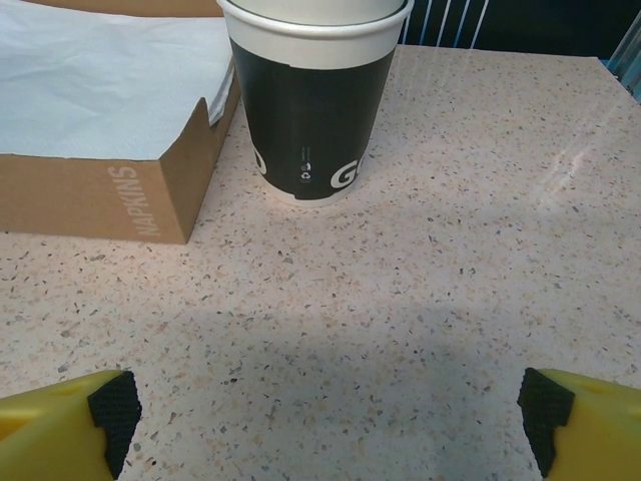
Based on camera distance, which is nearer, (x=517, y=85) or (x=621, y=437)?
(x=621, y=437)

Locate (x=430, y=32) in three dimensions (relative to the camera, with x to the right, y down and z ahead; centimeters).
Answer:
(11.3, -22.1, 40.5)

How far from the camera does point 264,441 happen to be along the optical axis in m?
0.15

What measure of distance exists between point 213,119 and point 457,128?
0.18 meters

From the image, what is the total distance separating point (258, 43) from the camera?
0.16 meters

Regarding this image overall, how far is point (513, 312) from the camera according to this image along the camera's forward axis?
0.20 metres

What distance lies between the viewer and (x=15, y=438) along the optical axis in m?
0.06

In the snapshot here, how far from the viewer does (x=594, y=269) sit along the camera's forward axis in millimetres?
220

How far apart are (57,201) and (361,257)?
6.20 inches

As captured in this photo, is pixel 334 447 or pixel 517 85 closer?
pixel 334 447

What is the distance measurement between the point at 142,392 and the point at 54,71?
0.677 feet

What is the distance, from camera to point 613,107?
337 millimetres

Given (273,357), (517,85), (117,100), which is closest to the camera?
(273,357)

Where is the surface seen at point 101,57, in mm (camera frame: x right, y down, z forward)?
(-146, -124, 257)

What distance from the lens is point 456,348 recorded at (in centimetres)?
18.5

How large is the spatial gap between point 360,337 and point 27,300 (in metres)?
0.16

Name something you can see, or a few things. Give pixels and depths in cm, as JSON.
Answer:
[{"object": "napkin box", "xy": [100, 180], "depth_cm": 18.2}]

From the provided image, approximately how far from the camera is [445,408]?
0.17 m
